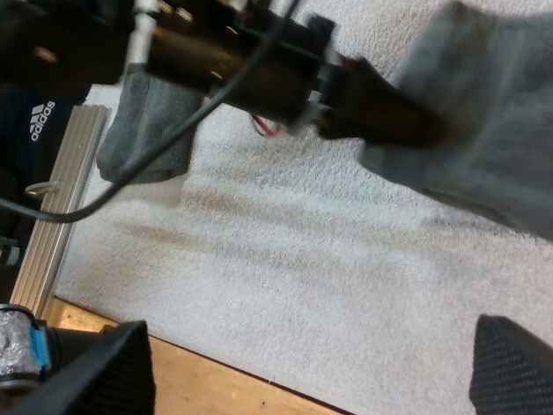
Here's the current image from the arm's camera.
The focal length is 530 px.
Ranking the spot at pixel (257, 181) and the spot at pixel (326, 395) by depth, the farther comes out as the spot at pixel (257, 181).
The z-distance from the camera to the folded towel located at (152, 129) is 65.4 centimeters.
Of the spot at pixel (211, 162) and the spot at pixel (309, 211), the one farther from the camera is the spot at pixel (211, 162).
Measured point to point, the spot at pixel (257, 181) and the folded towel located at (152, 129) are 18.5 centimeters apart.
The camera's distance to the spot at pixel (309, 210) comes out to 48.7 centimeters.
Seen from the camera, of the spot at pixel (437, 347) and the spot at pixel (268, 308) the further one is the spot at pixel (268, 308).
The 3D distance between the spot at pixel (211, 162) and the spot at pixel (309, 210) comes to 16.0 centimeters.
